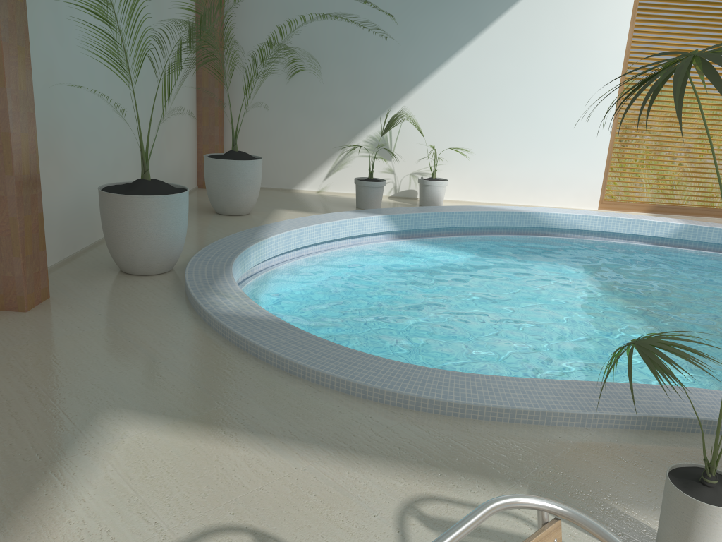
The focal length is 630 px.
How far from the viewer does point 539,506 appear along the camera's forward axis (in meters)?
1.26

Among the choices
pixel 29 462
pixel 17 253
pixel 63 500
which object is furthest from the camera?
pixel 17 253

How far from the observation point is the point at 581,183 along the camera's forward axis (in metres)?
8.90

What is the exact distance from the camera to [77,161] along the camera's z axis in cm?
512

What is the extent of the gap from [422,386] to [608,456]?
0.90 meters

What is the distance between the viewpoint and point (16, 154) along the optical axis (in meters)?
3.71

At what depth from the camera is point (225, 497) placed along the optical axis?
91.6 inches

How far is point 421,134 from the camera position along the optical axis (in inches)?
345

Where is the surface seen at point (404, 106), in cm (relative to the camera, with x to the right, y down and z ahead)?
(60, -228, 866)

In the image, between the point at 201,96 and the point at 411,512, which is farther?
the point at 201,96

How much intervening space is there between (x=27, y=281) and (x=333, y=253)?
3.40m

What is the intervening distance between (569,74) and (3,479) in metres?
8.18

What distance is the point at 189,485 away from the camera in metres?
2.38

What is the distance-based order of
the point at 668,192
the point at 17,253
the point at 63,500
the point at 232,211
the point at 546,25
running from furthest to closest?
the point at 668,192
the point at 546,25
the point at 232,211
the point at 17,253
the point at 63,500

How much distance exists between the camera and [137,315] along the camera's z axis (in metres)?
4.01

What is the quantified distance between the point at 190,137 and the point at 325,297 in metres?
3.96

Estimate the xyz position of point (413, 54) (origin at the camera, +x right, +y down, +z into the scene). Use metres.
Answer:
(0.71, -2.93, 8.47)

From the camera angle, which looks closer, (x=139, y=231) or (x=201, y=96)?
(x=139, y=231)

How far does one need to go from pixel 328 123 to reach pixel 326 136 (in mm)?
189

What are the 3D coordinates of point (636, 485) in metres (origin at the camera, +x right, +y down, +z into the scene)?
(1.13, 0.88, 2.57)

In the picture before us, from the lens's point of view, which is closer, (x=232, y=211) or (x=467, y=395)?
(x=467, y=395)

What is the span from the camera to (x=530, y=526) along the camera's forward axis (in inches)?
89.7

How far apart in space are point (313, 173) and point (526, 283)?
391 cm
